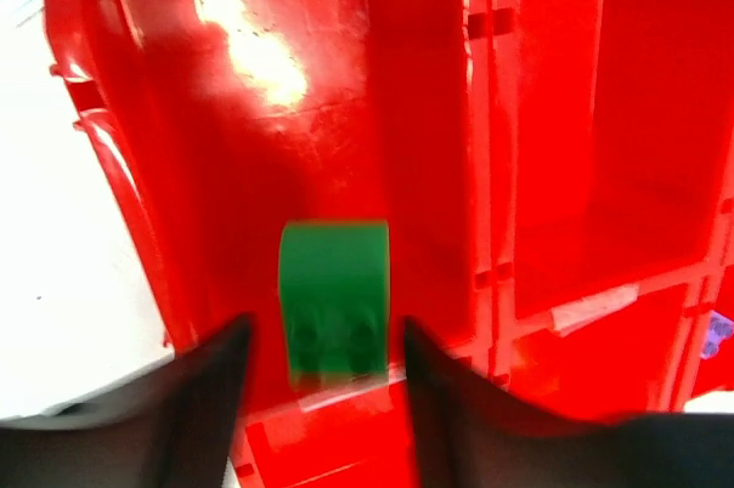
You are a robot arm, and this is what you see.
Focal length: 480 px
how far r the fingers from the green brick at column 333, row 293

21 mm

